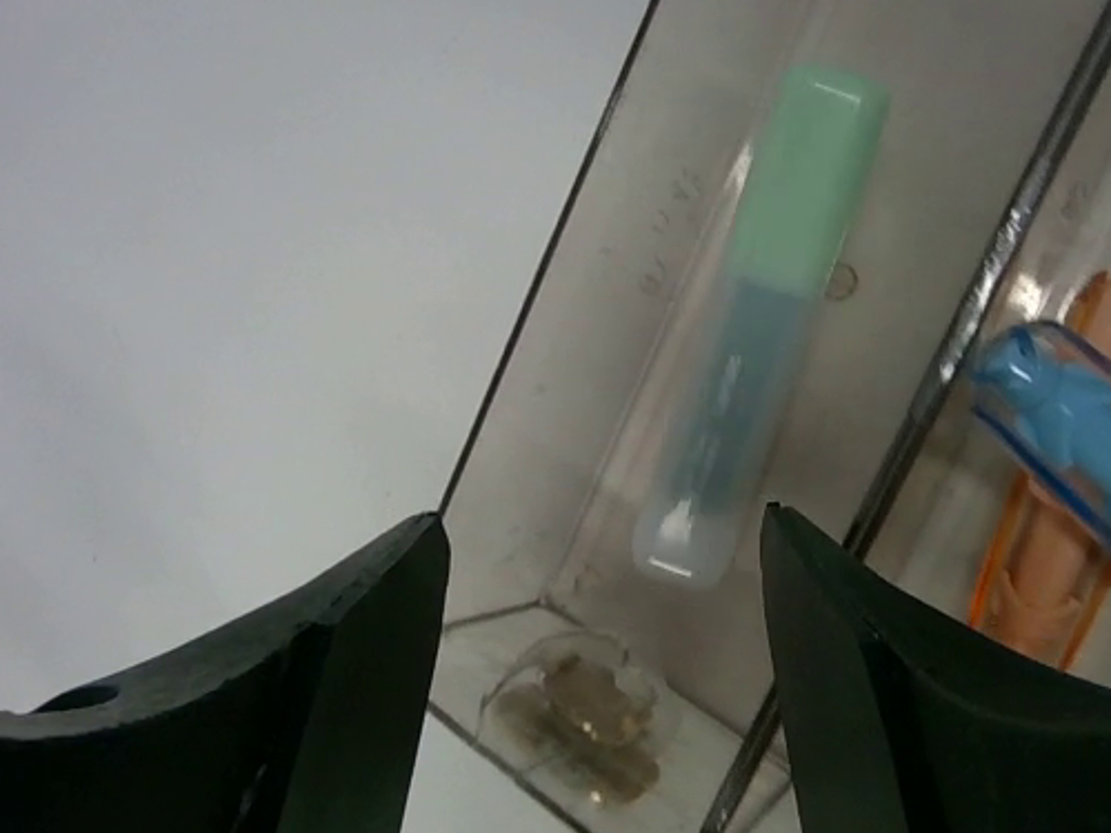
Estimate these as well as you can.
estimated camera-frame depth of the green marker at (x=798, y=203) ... 19.3 centimeters.
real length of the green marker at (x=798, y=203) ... 12.6 centimeters.
